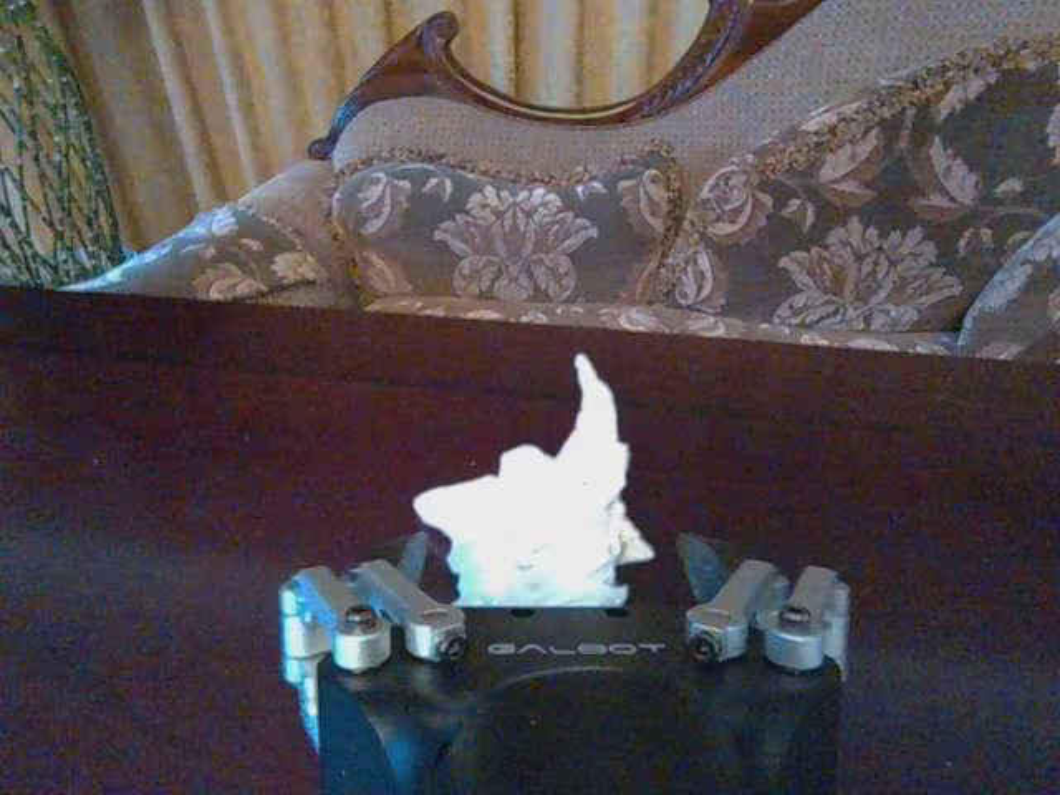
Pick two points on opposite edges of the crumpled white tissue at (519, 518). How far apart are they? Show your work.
Physical span ≈ 6.8 cm
Edge pixels: (449, 551), (627, 468)
Span in pixels = sqrt((627 - 449)^2 + (551 - 468)^2) = 196 px
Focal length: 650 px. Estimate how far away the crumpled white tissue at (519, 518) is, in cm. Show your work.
Distance from the camera = focal length * physical span / span in pixels = 650 * 6.8 / 196 = 22.6 cm
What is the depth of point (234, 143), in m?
2.095
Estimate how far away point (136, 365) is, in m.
0.352
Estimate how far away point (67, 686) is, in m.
0.197
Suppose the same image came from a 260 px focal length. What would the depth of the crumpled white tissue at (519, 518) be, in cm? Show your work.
Distance from the camera = focal length * physical span / span in pixels = 260 * 6.8 / 196 = 9.0 cm
